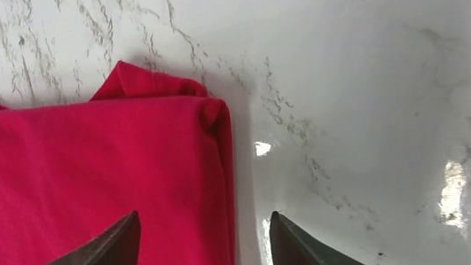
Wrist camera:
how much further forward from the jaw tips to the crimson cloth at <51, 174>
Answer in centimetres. Roughly 4.9 cm ahead of the tips.
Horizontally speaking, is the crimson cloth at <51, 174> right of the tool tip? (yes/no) no
